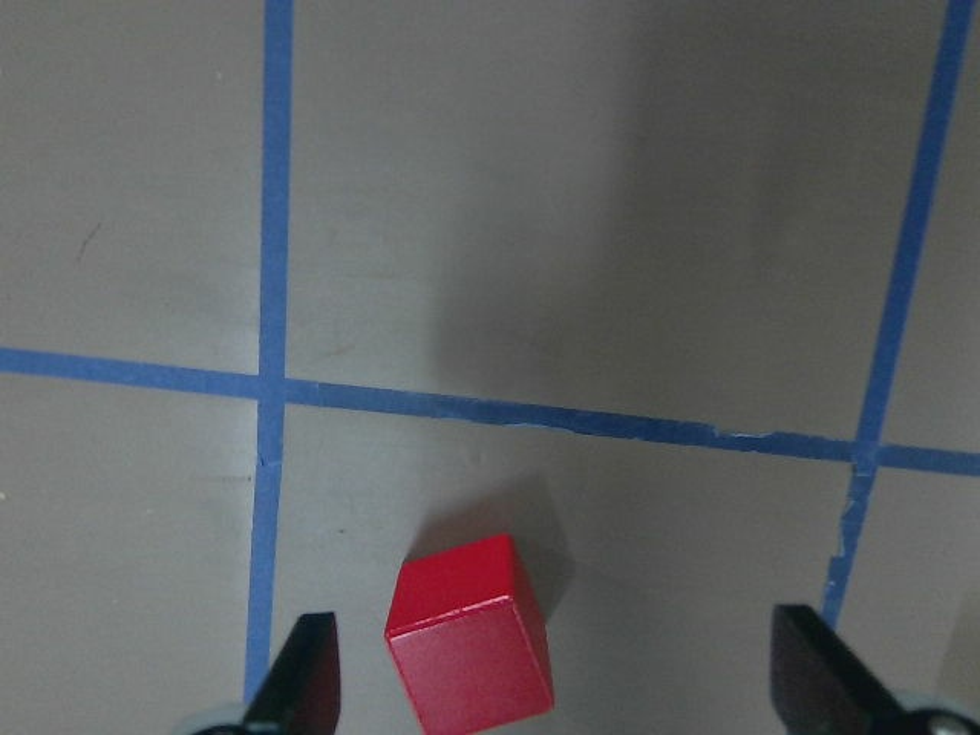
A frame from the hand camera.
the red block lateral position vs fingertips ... 2.3 centimeters to the left
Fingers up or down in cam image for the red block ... Down
